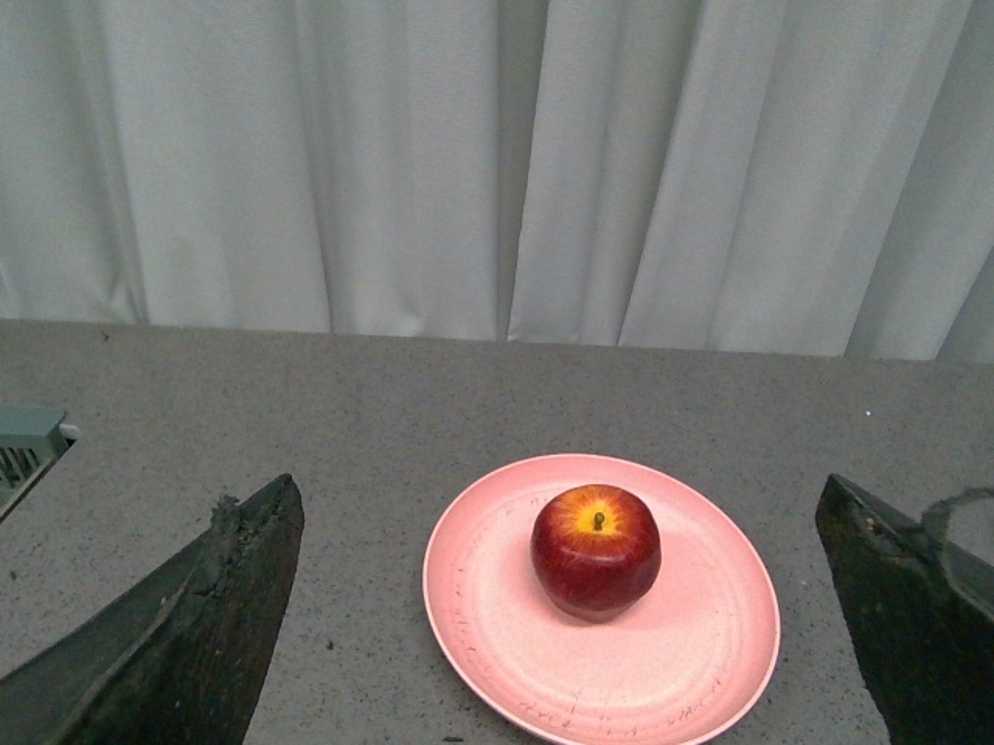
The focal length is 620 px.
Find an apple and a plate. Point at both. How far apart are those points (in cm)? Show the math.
Apple: at (595, 536), depth ≈ 36.6 cm
Plate: at (668, 674), depth ≈ 36.8 cm
Difference in the image plane ≈ 9.4 cm
Depth difference = 36.8 - 36.6 = 0.2 cm
Distance = √(difference in the image plane² + depth difference²) = √(9.4² + 0.2²) = 9.4 cm
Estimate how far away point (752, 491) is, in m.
0.517
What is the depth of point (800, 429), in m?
0.597
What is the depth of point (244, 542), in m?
0.080
